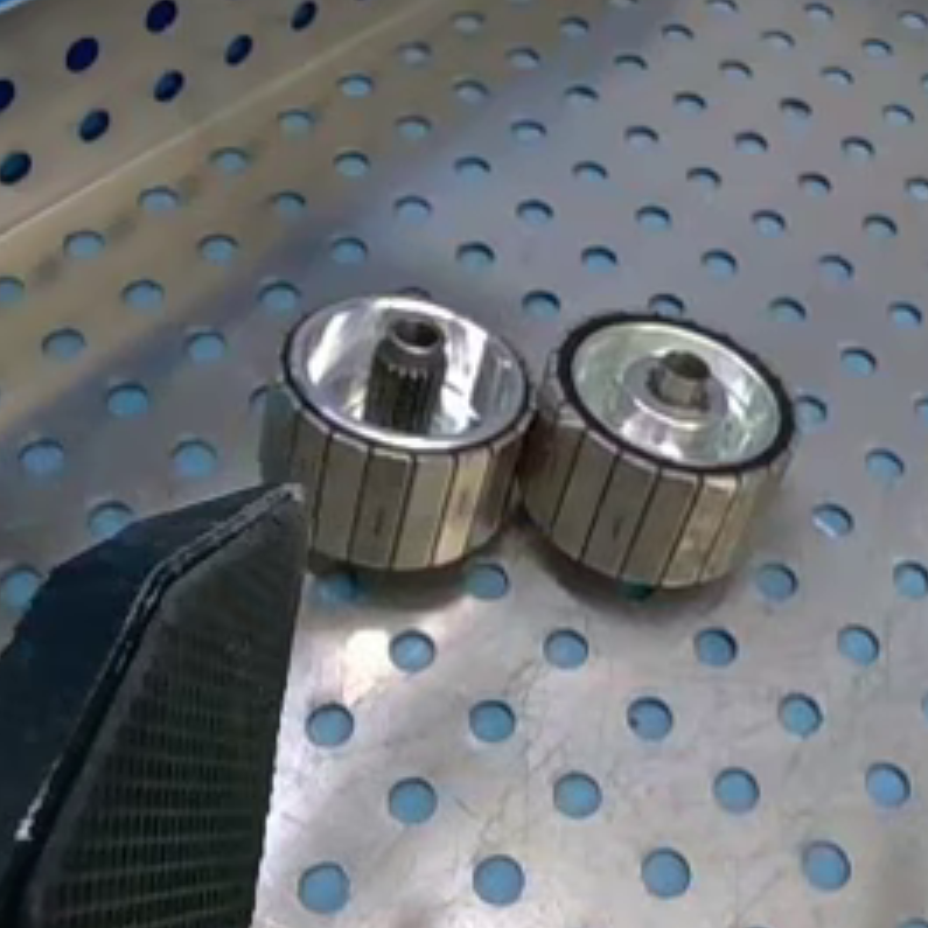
**Judging by the image, how wide do you think the metal roller at [660, 449] is (cm)?**
About 3.3cm

